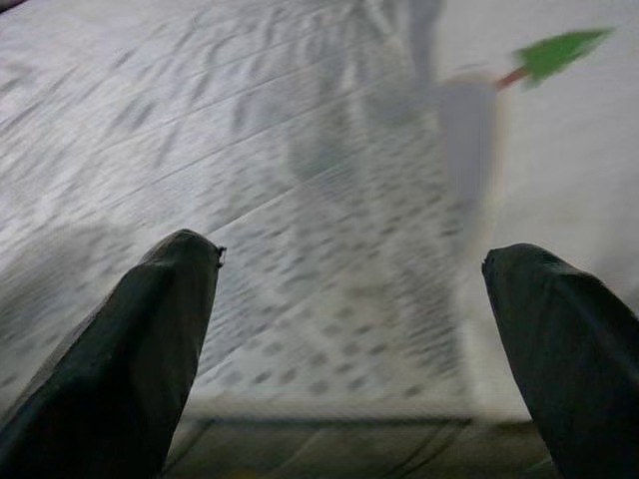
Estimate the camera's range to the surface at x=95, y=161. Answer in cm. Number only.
43.9

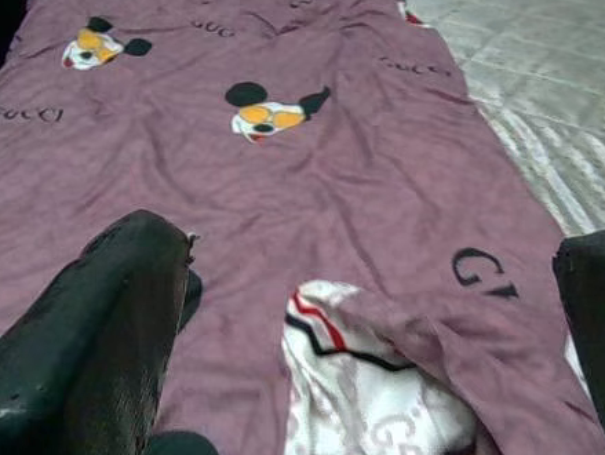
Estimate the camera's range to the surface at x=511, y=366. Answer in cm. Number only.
35.7

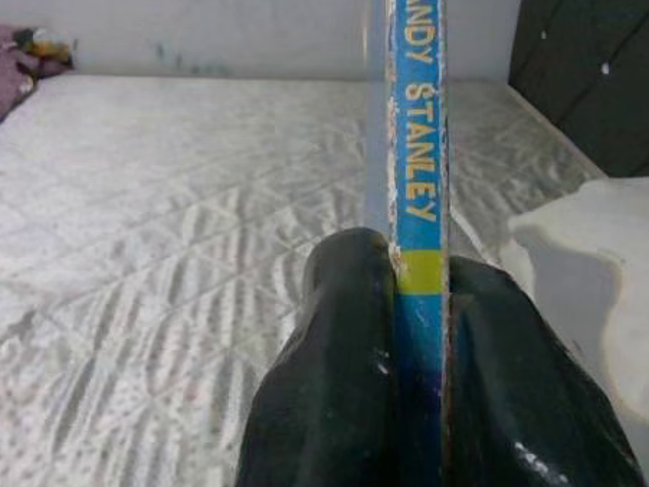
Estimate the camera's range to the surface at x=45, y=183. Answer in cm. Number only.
95.7

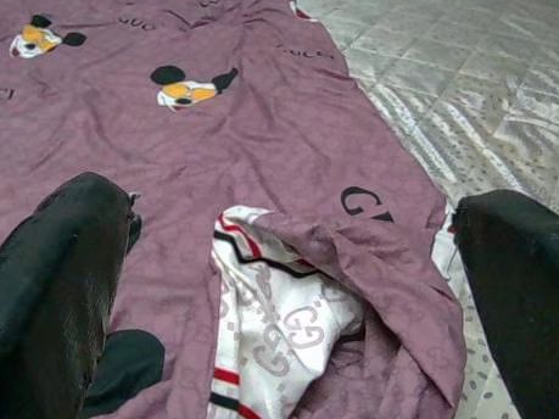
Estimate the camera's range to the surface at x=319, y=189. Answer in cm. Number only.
58.2

